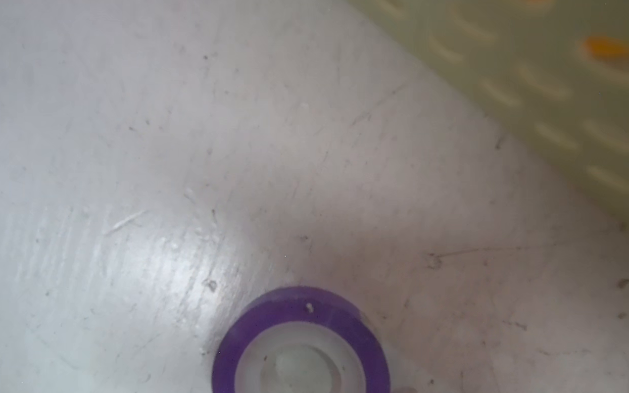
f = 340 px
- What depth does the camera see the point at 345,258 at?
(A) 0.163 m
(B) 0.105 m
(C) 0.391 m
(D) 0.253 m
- (B)
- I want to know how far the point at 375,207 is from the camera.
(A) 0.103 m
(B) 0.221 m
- (A)
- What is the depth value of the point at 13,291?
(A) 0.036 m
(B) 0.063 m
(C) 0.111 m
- (C)
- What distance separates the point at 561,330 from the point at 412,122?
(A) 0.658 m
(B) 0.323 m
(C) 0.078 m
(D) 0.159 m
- (C)
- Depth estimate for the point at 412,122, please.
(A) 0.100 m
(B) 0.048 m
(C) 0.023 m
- (A)
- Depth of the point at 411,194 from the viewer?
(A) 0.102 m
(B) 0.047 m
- (A)
